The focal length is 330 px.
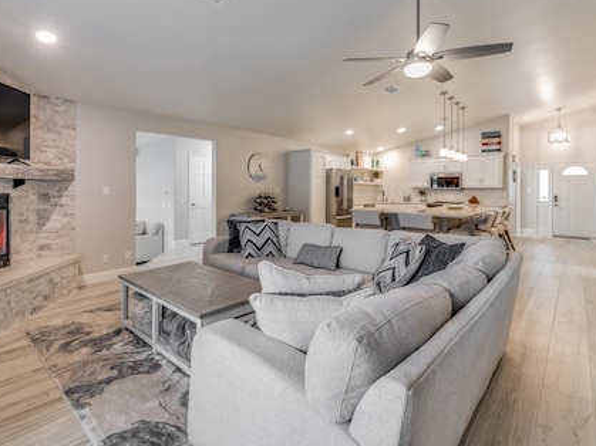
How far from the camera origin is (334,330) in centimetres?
110

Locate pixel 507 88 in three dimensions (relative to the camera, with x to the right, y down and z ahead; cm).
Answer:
(373, -246, 609)

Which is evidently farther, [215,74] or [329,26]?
[215,74]

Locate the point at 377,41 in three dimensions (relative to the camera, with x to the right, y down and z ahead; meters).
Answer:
(0.89, -2.08, 3.68)

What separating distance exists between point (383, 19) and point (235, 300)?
303cm

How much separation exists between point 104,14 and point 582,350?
476cm

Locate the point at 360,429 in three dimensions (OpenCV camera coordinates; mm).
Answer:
(174, 589, 1045)

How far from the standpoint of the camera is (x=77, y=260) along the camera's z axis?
4069 millimetres

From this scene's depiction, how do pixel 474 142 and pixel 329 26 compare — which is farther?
pixel 474 142

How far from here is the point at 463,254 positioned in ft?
8.23

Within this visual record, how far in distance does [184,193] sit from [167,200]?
1.36ft

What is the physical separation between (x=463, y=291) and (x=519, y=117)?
8.69 metres

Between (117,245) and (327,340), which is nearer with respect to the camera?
(327,340)

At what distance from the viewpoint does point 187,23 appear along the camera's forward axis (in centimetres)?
284

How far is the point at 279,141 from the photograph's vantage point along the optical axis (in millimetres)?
7208

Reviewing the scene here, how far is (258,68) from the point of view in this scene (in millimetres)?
3977

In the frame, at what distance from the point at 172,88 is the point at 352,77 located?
2.49m

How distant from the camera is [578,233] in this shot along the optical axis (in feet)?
29.7

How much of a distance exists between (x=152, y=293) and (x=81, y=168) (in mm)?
2771

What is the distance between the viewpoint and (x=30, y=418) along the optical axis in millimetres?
1913

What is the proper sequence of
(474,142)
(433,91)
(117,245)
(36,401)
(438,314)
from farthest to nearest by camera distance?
(474,142) > (433,91) > (117,245) > (36,401) > (438,314)

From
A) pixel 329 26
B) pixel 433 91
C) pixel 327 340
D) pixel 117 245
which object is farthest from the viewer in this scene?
pixel 433 91

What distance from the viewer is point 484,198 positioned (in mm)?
8802
